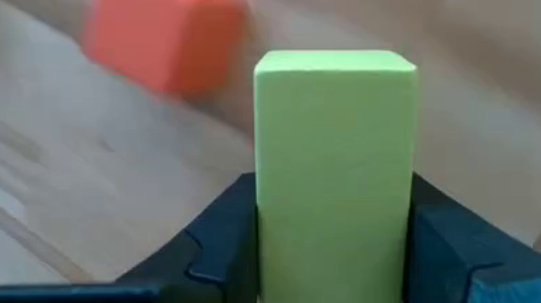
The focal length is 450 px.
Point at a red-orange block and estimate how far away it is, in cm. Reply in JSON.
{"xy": [164, 33], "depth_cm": 11.7}
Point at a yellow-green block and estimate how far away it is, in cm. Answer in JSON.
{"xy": [334, 98], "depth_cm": 8.2}
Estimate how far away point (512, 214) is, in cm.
12.0
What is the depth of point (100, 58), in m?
0.126
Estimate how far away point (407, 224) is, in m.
0.083
